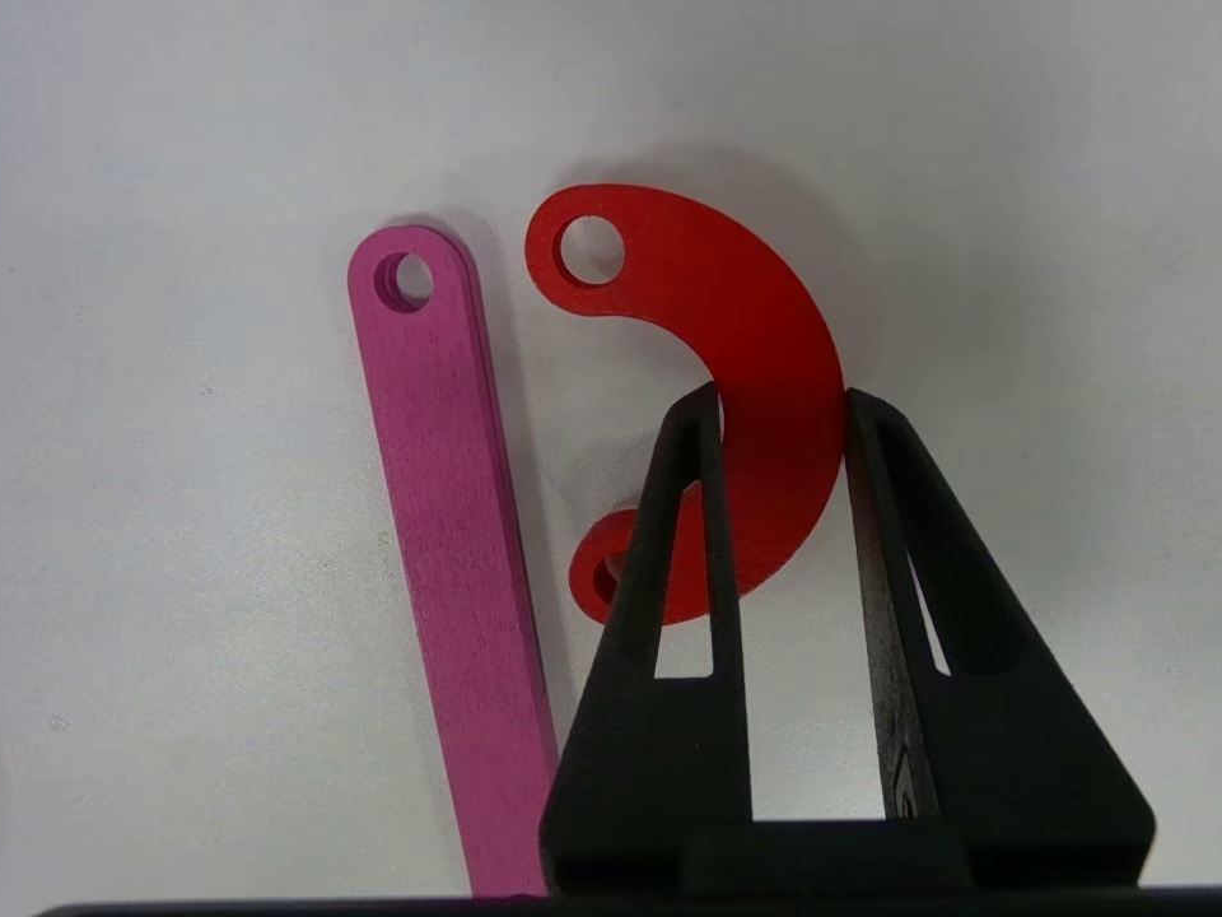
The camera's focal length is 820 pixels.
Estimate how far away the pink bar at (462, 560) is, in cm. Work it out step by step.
Real size ≈ 1.9 cm
Edge pixels: (407, 571), (520, 549)
Apparent size = √((520 − 407)² + (571 − 549)²) = 115 px
Distance = focal length × real size ÷ apparent size = 820 × 1.9 ÷ 115 = 13.5 cm
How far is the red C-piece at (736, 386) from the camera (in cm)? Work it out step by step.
Real size ≈ 5.9 cm
Edge pixels: (603, 184), (820, 513)
Apparent size = √((820 − 603)² + (513 − 184)²) = 394 px
Distance = focal length × real size ÷ apparent size = 820 × 5.9 ÷ 394 = 12.3 cm
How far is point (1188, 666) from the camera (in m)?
0.141
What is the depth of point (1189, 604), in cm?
13.9
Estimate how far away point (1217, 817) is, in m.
0.147
